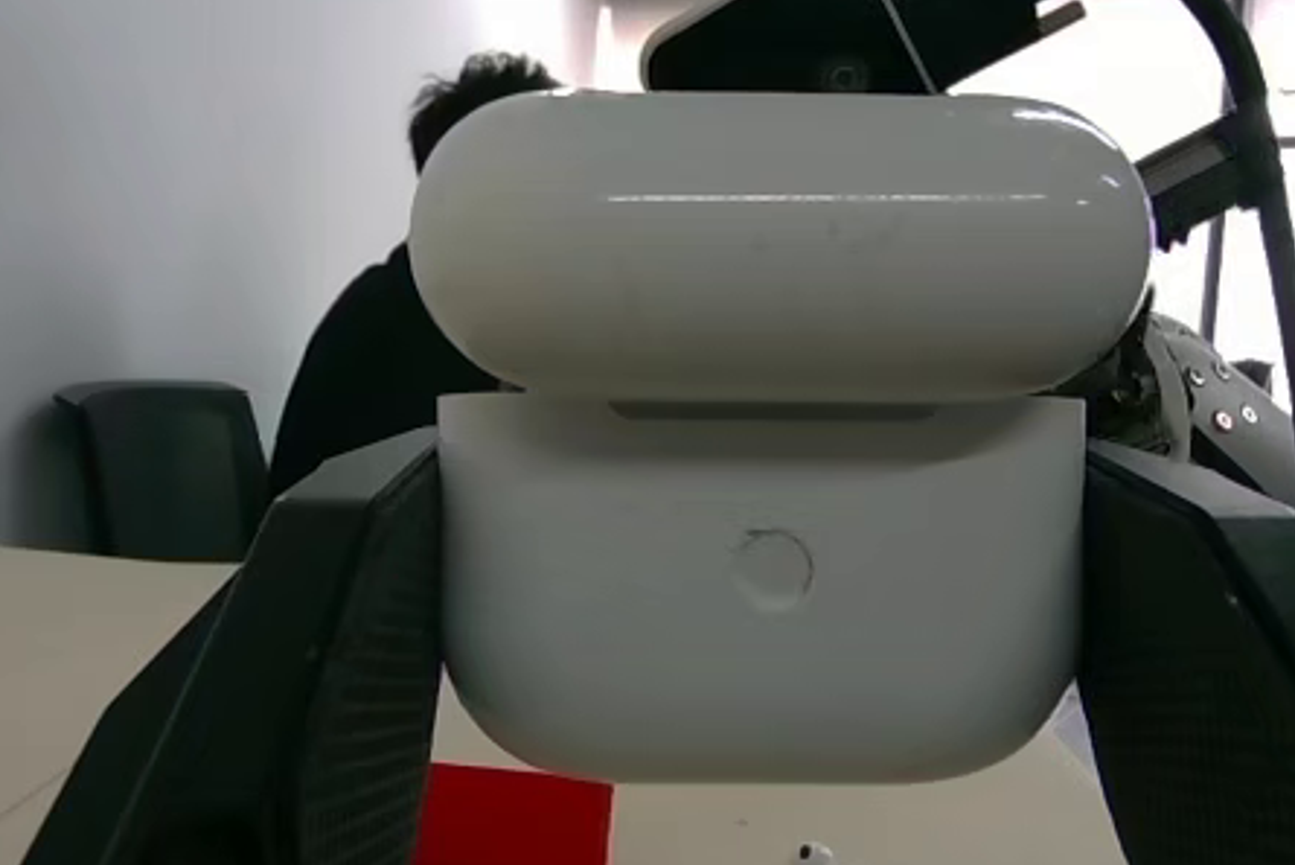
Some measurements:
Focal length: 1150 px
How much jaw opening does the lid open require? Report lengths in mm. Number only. 21
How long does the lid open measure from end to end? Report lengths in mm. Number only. 51
